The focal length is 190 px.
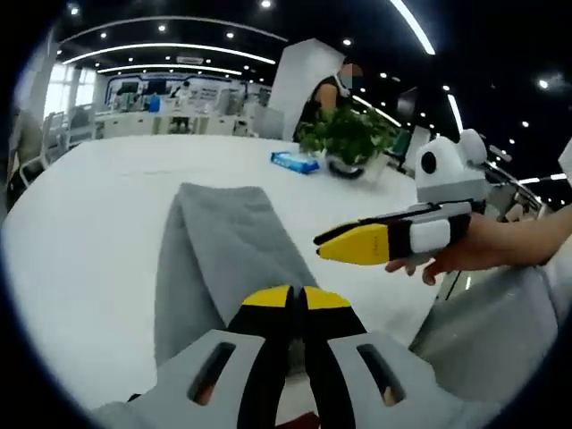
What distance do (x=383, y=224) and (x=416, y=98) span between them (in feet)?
6.59

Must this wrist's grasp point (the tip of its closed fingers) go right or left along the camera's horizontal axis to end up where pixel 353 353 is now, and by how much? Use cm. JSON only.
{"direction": "right", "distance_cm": 2.3}

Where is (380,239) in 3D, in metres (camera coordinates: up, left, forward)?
(-0.021, -0.059, 0.119)

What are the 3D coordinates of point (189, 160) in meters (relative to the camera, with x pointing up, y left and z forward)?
(0.152, 0.328, 0.520)

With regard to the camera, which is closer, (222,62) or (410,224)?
(410,224)

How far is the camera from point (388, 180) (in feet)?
3.39

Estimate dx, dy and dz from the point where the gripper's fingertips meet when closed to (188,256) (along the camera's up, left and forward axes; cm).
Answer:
(-0.7, 12.2, 7.1)

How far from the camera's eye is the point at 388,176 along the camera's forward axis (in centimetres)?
115.4

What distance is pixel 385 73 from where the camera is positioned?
324.1 cm

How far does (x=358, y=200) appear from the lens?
21.93 inches

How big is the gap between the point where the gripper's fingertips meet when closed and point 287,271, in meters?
0.10

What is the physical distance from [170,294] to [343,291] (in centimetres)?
20.6

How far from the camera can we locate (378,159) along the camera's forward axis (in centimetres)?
71.7

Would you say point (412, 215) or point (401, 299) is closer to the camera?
point (412, 215)

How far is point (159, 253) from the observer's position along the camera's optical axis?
0.637 ft

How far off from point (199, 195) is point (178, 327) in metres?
0.24

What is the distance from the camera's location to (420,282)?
26.6 centimetres

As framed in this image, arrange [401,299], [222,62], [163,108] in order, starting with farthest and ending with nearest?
[222,62] > [163,108] > [401,299]

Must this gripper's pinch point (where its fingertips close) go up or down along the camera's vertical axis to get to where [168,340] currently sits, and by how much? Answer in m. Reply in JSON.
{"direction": "down", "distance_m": 0.064}

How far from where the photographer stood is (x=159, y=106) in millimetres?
2037

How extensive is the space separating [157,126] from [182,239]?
294.5 centimetres

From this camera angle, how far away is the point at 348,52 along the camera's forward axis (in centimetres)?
297.9

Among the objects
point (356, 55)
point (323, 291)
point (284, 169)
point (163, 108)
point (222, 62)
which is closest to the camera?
point (323, 291)

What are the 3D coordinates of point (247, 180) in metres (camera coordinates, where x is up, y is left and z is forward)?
(0.072, 0.119, 0.480)

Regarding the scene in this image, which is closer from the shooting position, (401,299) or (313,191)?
(401,299)

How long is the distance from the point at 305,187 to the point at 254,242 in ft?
1.06

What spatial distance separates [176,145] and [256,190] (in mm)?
536
